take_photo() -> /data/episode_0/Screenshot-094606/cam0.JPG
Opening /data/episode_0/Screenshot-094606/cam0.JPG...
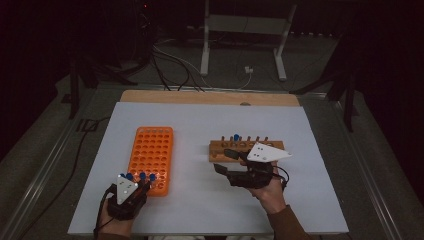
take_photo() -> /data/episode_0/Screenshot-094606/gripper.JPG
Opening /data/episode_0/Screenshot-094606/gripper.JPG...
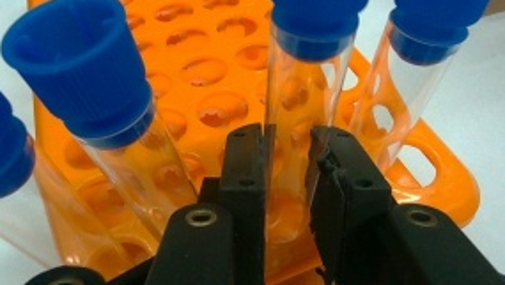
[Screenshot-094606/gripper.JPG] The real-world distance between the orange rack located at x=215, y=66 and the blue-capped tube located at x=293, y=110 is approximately 0.09 m.
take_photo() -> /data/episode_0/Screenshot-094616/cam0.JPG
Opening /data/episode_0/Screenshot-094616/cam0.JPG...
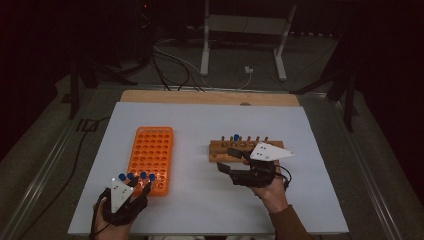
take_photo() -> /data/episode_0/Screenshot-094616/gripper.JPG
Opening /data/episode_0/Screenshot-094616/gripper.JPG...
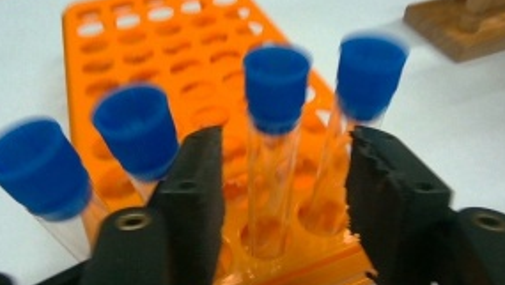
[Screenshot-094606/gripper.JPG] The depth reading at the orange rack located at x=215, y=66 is 0.15 m.
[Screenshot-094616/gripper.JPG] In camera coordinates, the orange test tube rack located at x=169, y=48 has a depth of 0.23 m.
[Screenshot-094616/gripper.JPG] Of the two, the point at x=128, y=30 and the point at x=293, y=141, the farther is the point at x=128, y=30.
